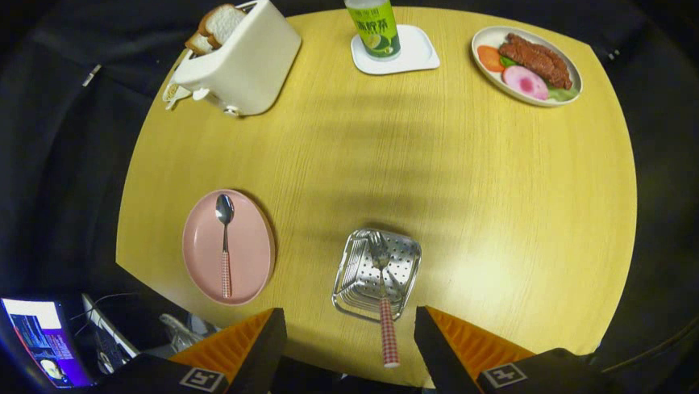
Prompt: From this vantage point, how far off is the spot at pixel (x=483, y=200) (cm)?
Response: Approximately 31.1 cm.

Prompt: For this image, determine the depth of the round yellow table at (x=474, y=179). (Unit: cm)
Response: About 32.0 cm.

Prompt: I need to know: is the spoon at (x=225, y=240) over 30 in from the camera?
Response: no

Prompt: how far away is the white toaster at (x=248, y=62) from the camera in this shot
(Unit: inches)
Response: About 13.1 in from the camera.

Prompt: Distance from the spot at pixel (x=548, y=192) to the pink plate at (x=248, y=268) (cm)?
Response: Roughly 45.9 cm in a straight line.

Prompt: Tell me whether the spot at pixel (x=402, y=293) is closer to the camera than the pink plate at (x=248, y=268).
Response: yes

